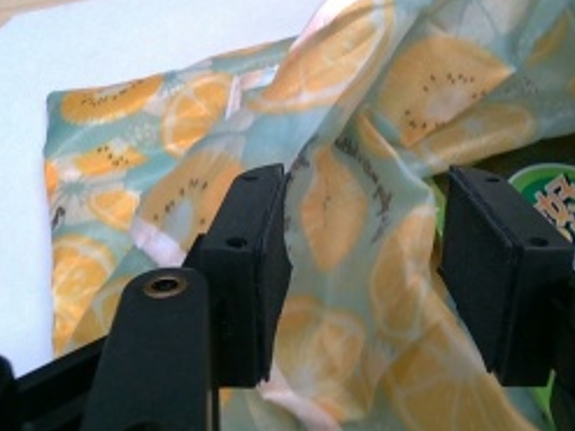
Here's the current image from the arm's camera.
foreground pick, the surface at (x=24, y=269) vs the surface at (x=126, y=115) ... the surface at (x=24, y=269)
the surface at (x=294, y=73) distance from lens ... 14.0 cm
the surface at (x=490, y=206) depth ... 8.8 cm
